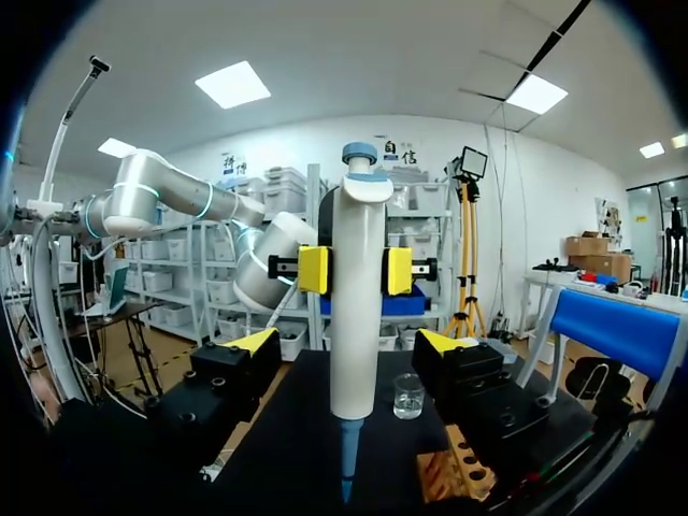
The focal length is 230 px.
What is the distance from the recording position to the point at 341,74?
5.266ft

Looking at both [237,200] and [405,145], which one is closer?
[237,200]

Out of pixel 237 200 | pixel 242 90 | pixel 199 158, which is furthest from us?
pixel 199 158

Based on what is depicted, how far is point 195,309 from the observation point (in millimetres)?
1966

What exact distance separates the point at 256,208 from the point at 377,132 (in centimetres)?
211.1

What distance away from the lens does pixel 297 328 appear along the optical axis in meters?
2.00

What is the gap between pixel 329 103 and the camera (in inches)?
81.72

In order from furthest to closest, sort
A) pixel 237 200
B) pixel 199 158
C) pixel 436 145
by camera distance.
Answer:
pixel 199 158
pixel 436 145
pixel 237 200

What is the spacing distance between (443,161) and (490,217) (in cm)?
83.5

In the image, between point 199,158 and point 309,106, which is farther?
point 199,158

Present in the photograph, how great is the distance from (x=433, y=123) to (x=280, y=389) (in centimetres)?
283.0

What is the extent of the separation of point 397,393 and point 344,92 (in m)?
2.42

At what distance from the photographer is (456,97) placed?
177.6 centimetres

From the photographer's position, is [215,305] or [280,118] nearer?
[215,305]

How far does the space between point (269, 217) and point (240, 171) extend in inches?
43.63

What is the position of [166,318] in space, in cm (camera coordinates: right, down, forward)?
(-231.8, 85.7, 209.0)

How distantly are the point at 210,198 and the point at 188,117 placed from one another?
249.8cm

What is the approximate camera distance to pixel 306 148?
2373 mm

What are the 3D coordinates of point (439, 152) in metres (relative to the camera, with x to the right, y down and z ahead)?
(1.021, -1.121, 2.251)

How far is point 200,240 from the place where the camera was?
227.3 centimetres

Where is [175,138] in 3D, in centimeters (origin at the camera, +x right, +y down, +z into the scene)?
(-239.8, -156.8, 216.3)

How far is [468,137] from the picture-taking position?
221.6 centimetres

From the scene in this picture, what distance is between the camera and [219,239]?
6.467 feet
